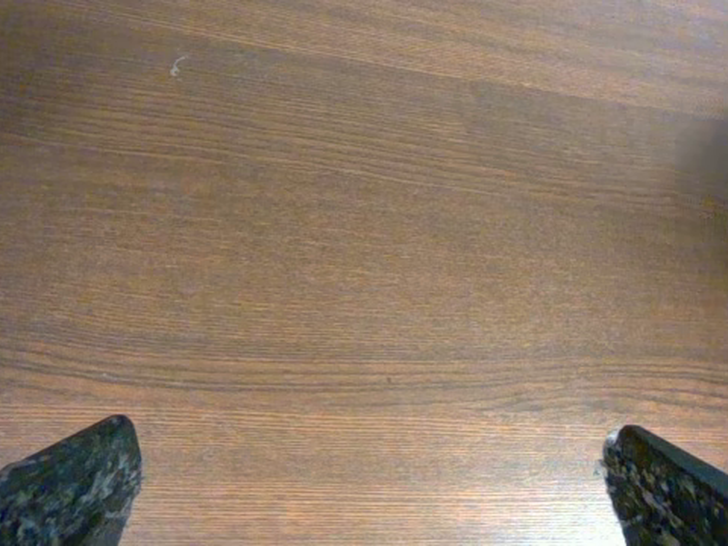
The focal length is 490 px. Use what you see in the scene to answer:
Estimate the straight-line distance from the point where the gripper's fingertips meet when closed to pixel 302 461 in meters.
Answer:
0.254

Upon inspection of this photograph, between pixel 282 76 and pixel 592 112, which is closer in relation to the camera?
pixel 282 76

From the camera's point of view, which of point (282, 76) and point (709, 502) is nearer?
point (709, 502)

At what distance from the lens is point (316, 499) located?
0.324 metres

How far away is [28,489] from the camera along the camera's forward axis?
6.7 cm

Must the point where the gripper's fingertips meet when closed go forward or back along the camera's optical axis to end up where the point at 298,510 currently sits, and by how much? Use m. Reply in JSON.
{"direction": "forward", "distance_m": 0.225}

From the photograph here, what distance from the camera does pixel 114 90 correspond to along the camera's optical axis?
0.373 metres

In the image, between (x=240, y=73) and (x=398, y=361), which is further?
(x=240, y=73)

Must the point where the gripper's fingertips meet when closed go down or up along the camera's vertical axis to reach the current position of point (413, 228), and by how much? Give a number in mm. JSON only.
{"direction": "up", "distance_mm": 68}

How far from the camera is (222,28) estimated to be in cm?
39.9

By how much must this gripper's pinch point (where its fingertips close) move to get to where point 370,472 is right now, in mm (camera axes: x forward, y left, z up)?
(237, -2, -101)

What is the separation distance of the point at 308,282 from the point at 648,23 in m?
0.425

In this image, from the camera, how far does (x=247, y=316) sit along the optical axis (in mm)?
346

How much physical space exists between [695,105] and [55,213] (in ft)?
1.816

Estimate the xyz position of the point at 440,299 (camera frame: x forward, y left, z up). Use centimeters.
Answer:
(37.0, -5.8, -2.0)

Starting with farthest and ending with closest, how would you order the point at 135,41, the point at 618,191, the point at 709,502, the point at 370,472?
the point at 618,191, the point at 135,41, the point at 370,472, the point at 709,502

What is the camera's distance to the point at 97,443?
0.270 feet

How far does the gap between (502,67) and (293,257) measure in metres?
0.254

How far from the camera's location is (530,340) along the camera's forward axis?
1.222 feet

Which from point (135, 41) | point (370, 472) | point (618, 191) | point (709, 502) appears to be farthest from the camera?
point (618, 191)

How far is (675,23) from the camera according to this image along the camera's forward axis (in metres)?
0.477

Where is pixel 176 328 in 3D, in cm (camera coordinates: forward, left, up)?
(33.7, 12.6, -3.7)

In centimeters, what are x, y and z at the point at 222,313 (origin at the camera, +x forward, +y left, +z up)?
(34.4, 9.7, -2.8)

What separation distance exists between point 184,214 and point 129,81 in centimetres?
11.5

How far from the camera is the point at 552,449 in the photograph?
354 millimetres

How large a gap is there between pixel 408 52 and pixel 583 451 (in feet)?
1.151

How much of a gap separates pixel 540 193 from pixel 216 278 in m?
0.267
